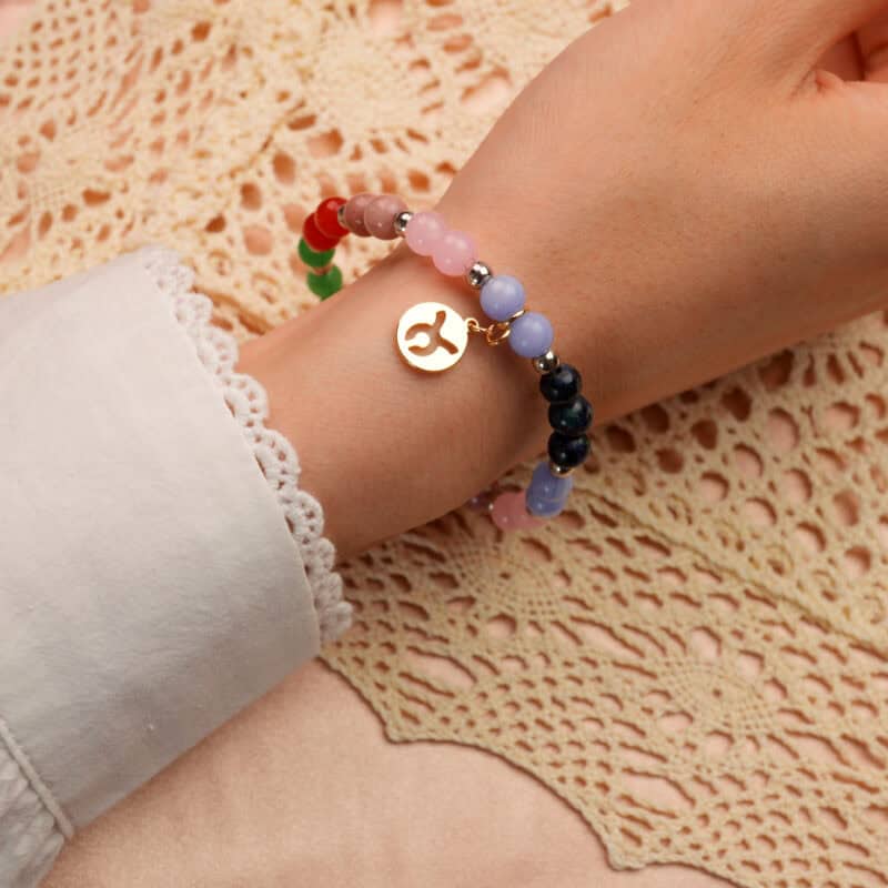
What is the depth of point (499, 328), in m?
0.30
